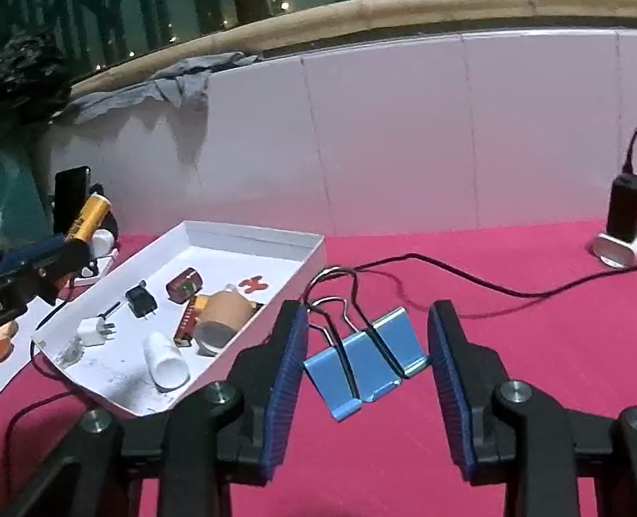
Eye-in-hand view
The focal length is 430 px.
In this picture, how far from the camera is pixel (145,88), in meters? Answer: 0.556 m
I'm wondering how far pixel (614,158) is from pixel (145,88). In meters, please. Answer: 0.654 m
Say which is more distant from the camera: pixel (159,139) or pixel (614,158). Answer: Pixel (159,139)
